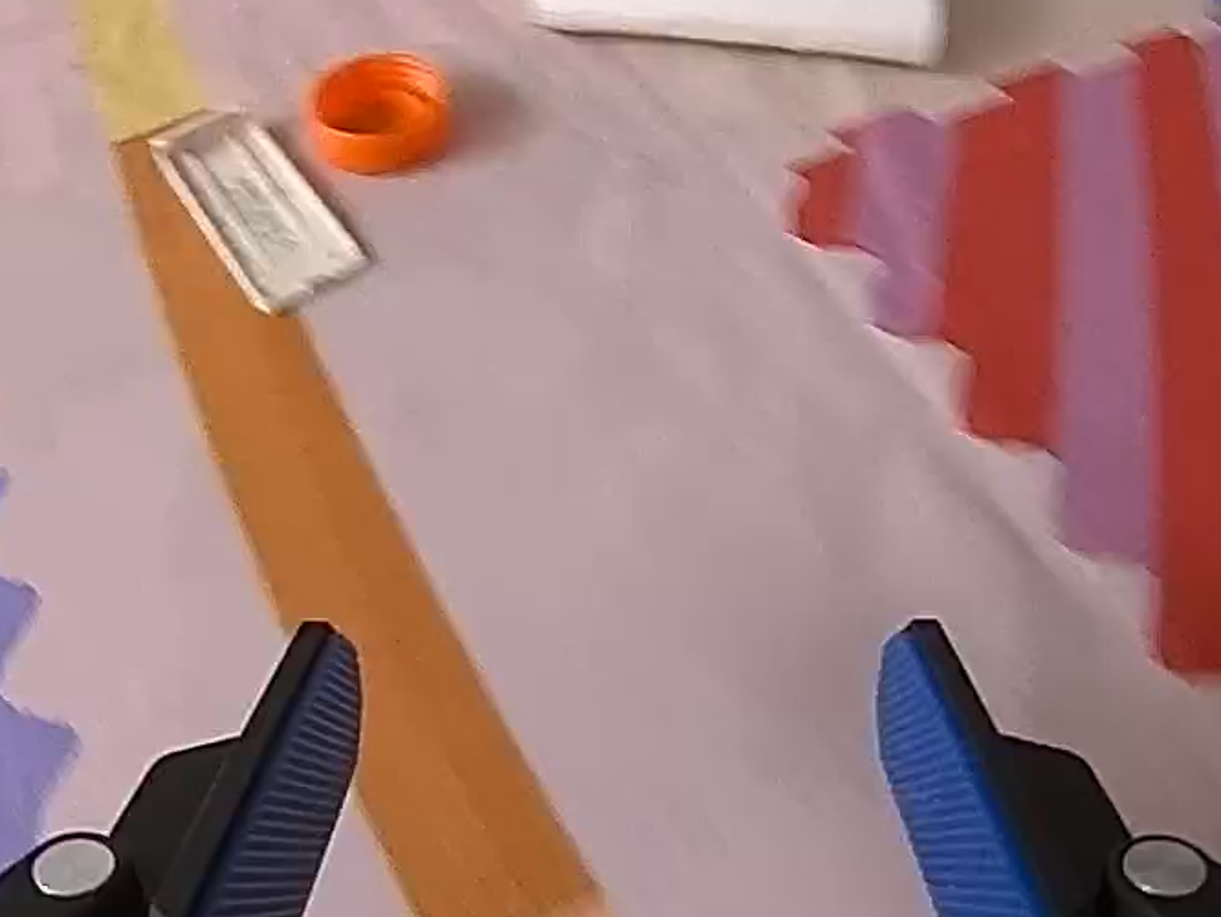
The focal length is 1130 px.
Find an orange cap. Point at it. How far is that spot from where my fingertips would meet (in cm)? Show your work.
Where the fingertips would meet: pixel (622, 663), depth ≈ 13.1 cm
Orange cap: pixel (373, 110), depth ≈ 24.6 cm
Forward = object depth − fingertip depth = 24.6 − 13.1 = 11.5 cm
Right of the fingertips ≈ -5.7 cm
Down from the fingertips ≈ -9.3 cm
Distance = √(forward² + right² + down²) = √(11.5² + (-5.7)² + (-9.3)²) = 15.9 cm
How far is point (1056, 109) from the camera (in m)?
0.263
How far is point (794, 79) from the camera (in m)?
0.265
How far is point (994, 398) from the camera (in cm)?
20.5
